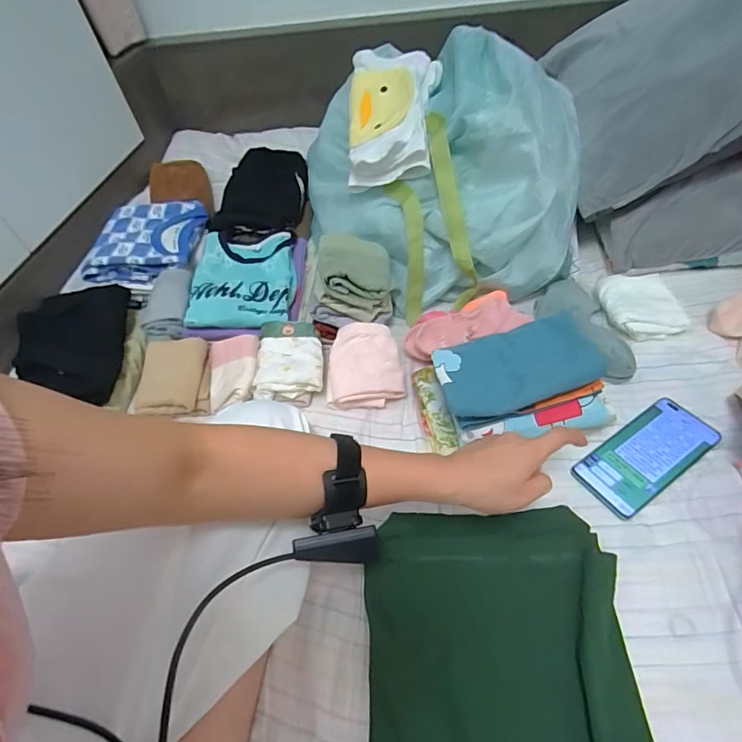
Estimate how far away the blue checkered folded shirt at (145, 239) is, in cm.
76.9
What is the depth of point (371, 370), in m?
0.565
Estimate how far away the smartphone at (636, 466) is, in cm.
50.4
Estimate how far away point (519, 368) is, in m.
0.482
